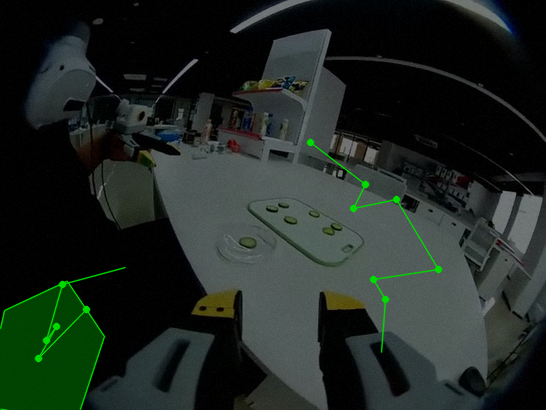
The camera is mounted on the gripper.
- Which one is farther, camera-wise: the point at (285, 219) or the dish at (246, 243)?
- the point at (285, 219)
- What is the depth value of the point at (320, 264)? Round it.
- approx. 33cm
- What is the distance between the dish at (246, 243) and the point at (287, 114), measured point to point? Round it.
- approx. 136cm
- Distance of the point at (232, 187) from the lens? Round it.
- approx. 59cm
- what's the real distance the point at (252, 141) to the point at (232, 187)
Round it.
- approx. 78cm
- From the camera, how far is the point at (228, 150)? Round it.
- approx. 129cm
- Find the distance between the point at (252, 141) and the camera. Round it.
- approx. 125cm
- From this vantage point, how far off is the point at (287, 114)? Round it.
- approx. 139cm
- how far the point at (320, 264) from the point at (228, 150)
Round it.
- approx. 121cm
